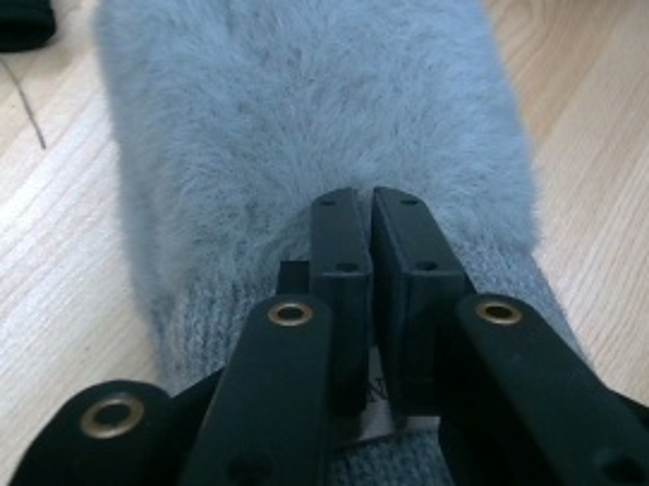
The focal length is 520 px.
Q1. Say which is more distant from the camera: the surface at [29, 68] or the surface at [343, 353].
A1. The surface at [29, 68].

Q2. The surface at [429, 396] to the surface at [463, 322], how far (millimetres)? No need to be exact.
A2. 18 mm.

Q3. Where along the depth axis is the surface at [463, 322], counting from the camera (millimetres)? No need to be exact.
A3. 71 mm.

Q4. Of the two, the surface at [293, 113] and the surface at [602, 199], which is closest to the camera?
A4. The surface at [293, 113].

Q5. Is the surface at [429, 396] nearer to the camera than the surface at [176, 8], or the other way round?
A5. The surface at [429, 396].

